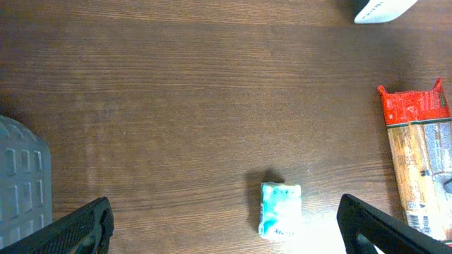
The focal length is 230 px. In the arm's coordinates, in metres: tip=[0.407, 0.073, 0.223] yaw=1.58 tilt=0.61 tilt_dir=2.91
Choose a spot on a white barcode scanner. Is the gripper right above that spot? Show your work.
White barcode scanner: pixel (380, 10)
Spot straight below the gripper: (199, 172)
Error right in the image ≈ 0.287 m
Error up in the image ≈ 0.261 m
Image right, in the arm's axes = (cos(yaw), sin(yaw)) = (cos(1.58), sin(1.58)) = (-0.009, 1.000)
Image up, in the arm's axes = (-sin(yaw), cos(yaw)) = (-1.000, -0.009)
Move = error right × image right + error up × image up = 0.287 × (-0.009, 1.000) + 0.261 × (-1.000, -0.009) = (-0.264, 0.285) m
New position = tip + move = (0.407, 0.073) + (-0.264, 0.285) = (0.143, 0.358) m
Length of the move = √((-0.264)² + 0.285²) = 0.388 m
Lined up (within 0.02 m)? 0.388 ≥ 0.02, so no
